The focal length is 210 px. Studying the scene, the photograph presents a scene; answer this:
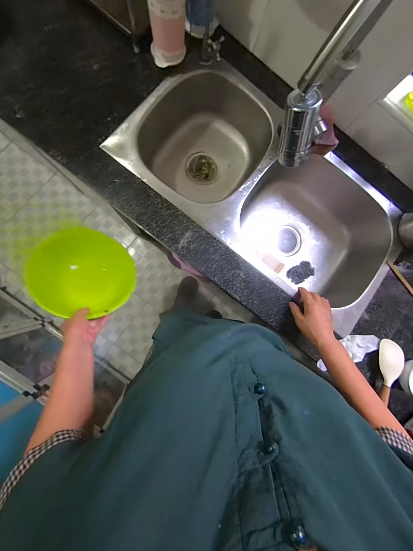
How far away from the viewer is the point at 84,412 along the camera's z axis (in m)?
0.38

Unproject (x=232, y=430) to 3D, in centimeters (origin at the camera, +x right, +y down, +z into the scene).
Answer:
(2.6, 15.2, 20.8)

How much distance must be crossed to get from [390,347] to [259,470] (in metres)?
0.56

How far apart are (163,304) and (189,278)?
0.715 ft

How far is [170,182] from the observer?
0.66 metres

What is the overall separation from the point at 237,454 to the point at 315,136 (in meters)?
0.64

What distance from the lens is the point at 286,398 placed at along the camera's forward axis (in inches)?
9.10

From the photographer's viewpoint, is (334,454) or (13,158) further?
(13,158)

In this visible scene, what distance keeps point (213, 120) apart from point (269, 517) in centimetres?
87.9

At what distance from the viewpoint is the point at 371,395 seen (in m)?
0.37

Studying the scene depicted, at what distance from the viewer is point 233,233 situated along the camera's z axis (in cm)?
52.4

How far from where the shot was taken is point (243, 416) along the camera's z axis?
219mm

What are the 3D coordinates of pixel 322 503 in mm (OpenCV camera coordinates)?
(89, 172, 159)

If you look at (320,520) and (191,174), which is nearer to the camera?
(320,520)

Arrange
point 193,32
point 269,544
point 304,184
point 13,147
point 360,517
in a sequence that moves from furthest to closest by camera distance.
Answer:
point 13,147 → point 304,184 → point 193,32 → point 360,517 → point 269,544

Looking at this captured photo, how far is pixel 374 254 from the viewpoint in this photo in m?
0.63

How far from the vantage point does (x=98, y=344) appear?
4.206ft

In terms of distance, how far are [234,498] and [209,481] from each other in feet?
0.07

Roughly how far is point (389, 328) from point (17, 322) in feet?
4.93

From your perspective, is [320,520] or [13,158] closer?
[320,520]

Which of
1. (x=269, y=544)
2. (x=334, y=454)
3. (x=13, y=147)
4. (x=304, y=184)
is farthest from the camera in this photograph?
(x=13, y=147)

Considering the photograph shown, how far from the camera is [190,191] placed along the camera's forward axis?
2.133ft

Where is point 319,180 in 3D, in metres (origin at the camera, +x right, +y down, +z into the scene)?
(0.353, -0.296, 0.631)
